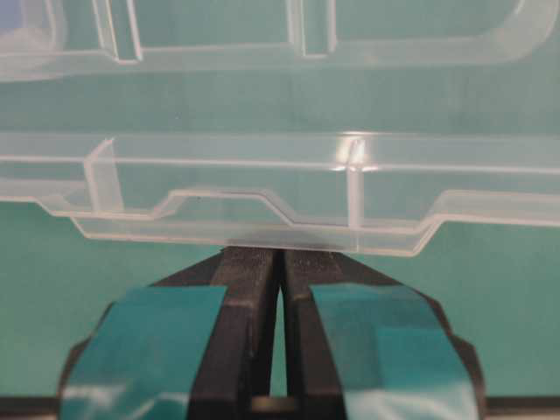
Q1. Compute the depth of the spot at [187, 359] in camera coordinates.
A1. 7.1 centimeters

